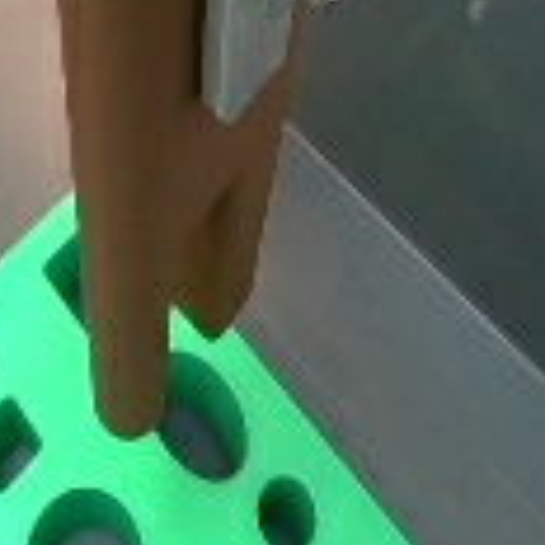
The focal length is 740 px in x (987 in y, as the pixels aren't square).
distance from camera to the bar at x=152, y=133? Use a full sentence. The camera sees the bar at x=152, y=133 at a depth of 13.7 cm.
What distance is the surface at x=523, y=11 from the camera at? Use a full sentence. The surface at x=523, y=11 appears at a camera distance of 38.4 cm.
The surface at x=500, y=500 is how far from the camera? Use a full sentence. The distance from the camera to the surface at x=500, y=500 is 42.4 cm.
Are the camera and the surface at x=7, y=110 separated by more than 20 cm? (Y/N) Y
